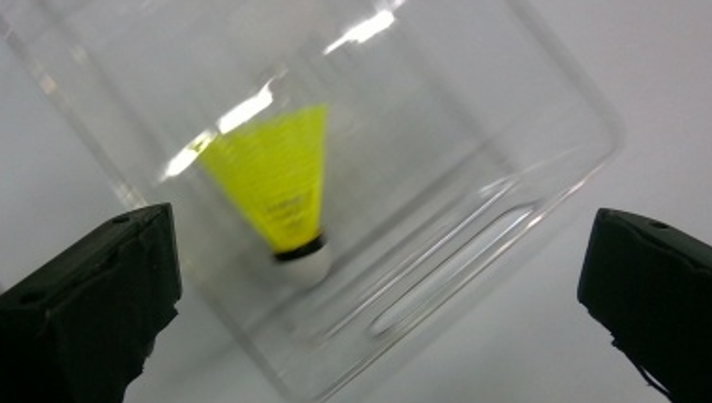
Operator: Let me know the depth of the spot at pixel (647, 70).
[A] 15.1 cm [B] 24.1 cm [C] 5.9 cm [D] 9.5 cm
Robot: B
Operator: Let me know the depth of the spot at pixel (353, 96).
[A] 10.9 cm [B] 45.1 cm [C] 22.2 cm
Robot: C
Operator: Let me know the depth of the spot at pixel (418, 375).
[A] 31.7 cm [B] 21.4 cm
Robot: B
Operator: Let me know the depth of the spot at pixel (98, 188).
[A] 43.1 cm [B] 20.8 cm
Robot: B
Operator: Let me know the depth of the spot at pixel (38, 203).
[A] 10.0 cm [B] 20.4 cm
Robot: B
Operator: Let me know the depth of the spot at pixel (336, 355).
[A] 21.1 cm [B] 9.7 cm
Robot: A
